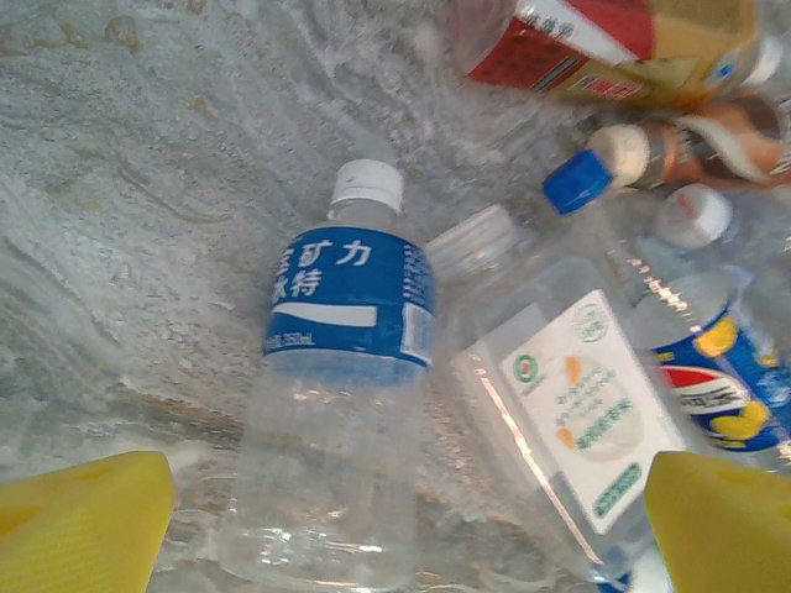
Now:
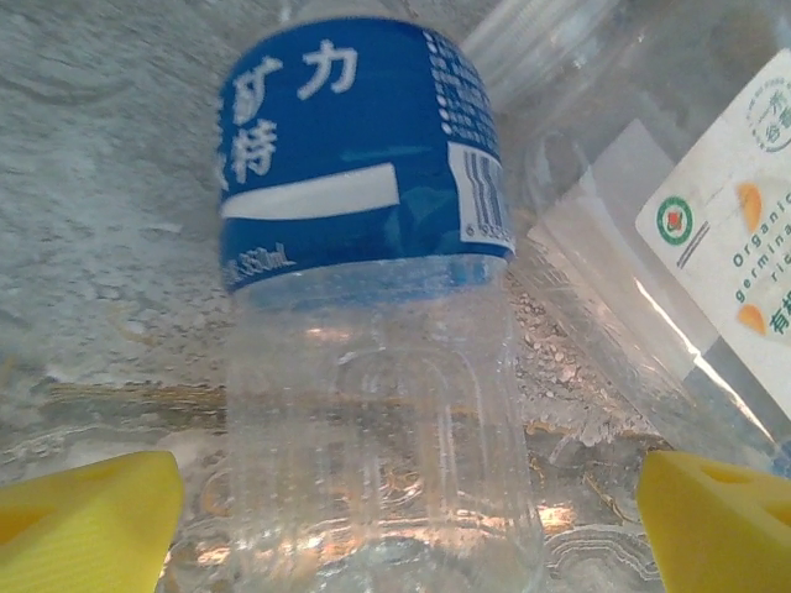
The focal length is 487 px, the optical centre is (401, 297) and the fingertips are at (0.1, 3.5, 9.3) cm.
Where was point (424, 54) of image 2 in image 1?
[403, 256]
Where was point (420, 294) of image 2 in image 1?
[375, 377]
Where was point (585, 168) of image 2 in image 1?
[478, 328]
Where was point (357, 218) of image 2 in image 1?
[352, 328]
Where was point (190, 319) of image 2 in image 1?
[222, 366]
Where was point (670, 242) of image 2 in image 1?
[521, 380]
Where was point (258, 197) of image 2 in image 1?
[302, 306]
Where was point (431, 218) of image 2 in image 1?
[389, 337]
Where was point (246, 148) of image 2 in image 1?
[302, 280]
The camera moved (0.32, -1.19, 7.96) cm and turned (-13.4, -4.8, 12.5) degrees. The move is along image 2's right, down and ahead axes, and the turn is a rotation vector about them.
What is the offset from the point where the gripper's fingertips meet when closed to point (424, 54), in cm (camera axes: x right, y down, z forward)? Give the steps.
Match in image 1: (403, 256)
Lens distortion: small
Corrected for the turn = (403, 256) rotated by (13.4, 4.8, -12.5) degrees = (423, 133)
Disparity in y = 133 - 54 = 79 px
Pixels from centre = 133 - 297 = -164 px
Depth = (focal length · move down - pixels from centre · move ahead) / disparity = (487 · (-1.19) - (-164) · 7.96) / 79 = (-579.53 - (-1305.44)) / 79 = 725.91 / 79 = 9.2 cm
Right of the camera = (x - centre x) · depth / focal length = (424 - 401) · 9.2 / 487 = 0.4 cm
Down from the camera = (y - centre y) · depth / focal length = (54 - 297) · 9.2 / 487 = -4.6 cm
Offset = (right, down, depth) - fingertips = (0.4, -4.6, 9.2) - (0.1, 3.5, 9.3) = (0.3, -8.1, -0.1) cm
Would closing now pinch that exact spot? no
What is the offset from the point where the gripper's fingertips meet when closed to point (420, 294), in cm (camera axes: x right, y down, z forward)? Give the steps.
Match in image 1: (375, 377)
Lens distortion: small
Corrected for the turn = (375, 377) rotated by (13.4, 4.8, -12.5) degrees = (421, 262)
Disparity in y = 262 - 294 = -32 px
Pixels from centre = 262 - 297 = -35 px
Depth = (focal length · move down - pixels from centre · move ahead) / disparity = (487 · (-1.19) - (-35) · 7.96) / (-32) = (-579.53 - (-278.6)) / (-32) = -300.93 / (-32) = 9.4 cm
Right of the camera = (x - centre x) · depth / focal length = (420 - 401) · 9.4 / 487 = 0.4 cm
Down from the camera = (y - centre y) · depth / focal length = (294 - 297) · 9.4 / 487 = -0.1 cm
Offset = (right, down, depth) - fingertips = (0.4, -0.1, 9.4) - (0.1, 3.5, 9.3) = (0.3, -3.6, 0.1) cm
Would closing now pinch that exact spot? no
